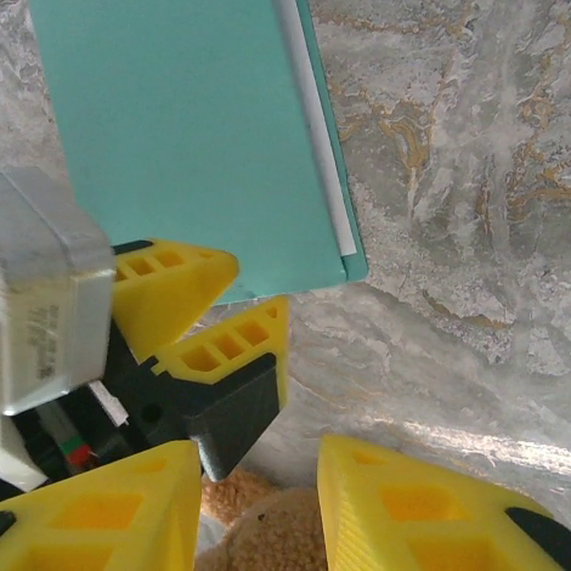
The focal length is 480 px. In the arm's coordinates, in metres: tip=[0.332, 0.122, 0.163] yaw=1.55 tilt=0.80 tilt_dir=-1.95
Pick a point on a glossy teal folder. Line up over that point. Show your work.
Glossy teal folder: pixel (177, 96)
Going straight down, the gripper lands at: (500, 312)
Offset right in the image ≈ -0.201 m
Offset up in the image ≈ 0.114 m
Image right, in the arm's axes = (cos(yaw), sin(yaw)) = (cos(1.55), sin(1.55)) = (0.021, 1.000)
Image up, in the arm's axes = (-sin(yaw), cos(yaw)) = (-1.000, 0.021)
Move = offset right × image right + offset up × image up = -0.201 × (0.021, 1.000) + 0.114 × (-1.000, 0.021) = (-0.118, -0.199) m
Goal = tip + move = (0.332, 0.122) + (-0.118, -0.199) = (0.214, -0.077) m
Distance to move = √((-0.118)² + (-0.199)²) = 0.231 m
Already lined up (within 0.02 m)? 0.231 ≥ 0.02, so no
